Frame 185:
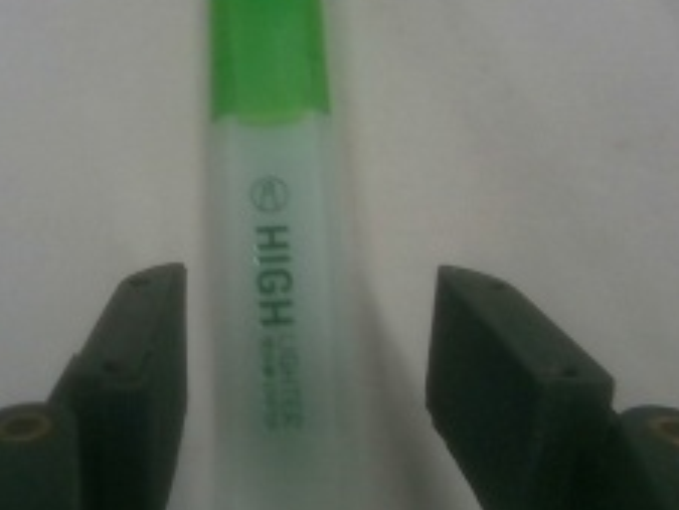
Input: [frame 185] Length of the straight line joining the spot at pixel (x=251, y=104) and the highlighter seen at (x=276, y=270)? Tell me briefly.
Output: About 0.035 metres, straight-line.
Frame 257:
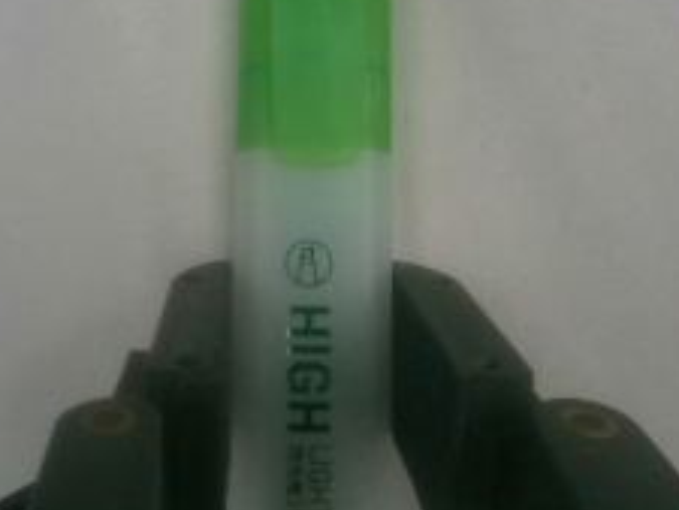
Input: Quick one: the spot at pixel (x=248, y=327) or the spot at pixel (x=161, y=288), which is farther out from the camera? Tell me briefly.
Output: That would be the spot at pixel (x=161, y=288).
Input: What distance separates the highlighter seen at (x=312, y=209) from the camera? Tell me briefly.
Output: 0.083 metres or so.
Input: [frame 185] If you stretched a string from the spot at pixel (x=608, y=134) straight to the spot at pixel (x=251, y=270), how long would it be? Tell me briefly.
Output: My estimate is 0.084 metres.
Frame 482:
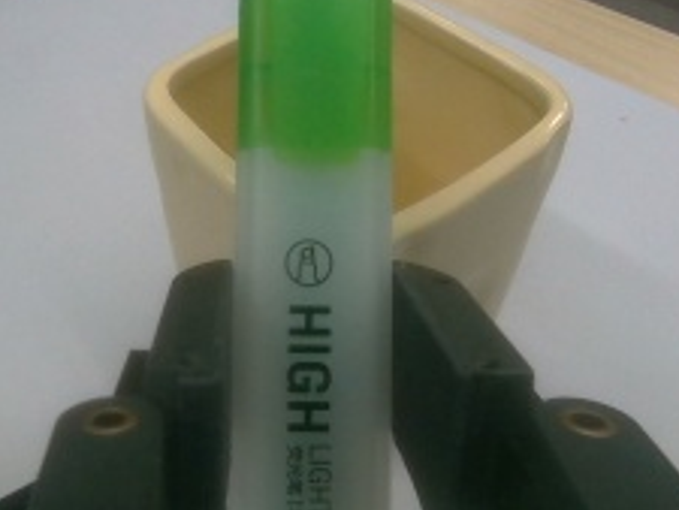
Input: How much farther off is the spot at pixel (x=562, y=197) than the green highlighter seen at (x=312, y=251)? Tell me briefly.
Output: Roughly 0.219 metres.
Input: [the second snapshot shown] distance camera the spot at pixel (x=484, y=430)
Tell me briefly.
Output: Looks like 0.071 metres.
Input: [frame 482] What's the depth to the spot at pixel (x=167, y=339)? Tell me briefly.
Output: Maybe 0.074 metres.
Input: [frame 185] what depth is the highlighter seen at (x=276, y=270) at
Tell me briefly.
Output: Its depth is about 0.134 metres.
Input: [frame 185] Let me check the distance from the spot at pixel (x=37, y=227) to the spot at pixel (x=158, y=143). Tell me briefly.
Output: approx 0.033 metres
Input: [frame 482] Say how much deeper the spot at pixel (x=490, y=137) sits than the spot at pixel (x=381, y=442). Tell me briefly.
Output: Depth difference is 0.101 metres.
